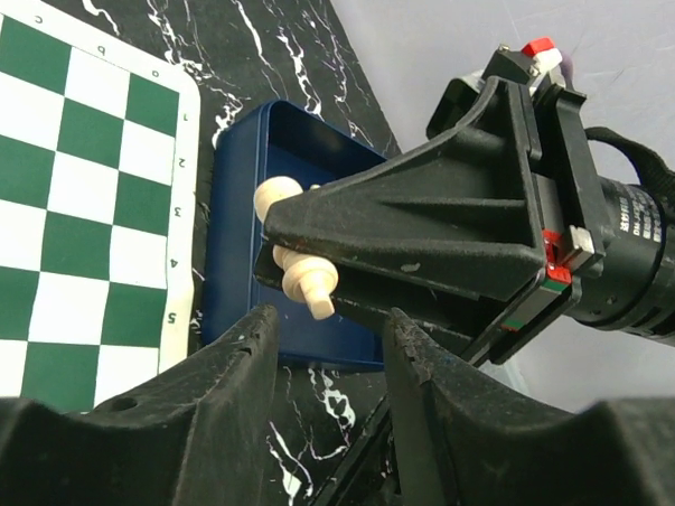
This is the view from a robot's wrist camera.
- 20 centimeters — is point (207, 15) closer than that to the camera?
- no
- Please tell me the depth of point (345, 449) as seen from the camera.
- That's 40.2 centimeters.
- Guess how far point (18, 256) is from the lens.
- I'd estimate 25.3 centimeters.
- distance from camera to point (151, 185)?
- It's 32.1 centimeters away.
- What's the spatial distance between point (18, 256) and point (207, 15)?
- That's roughly 25.0 centimeters.
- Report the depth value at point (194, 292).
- About 32.6 centimeters from the camera.
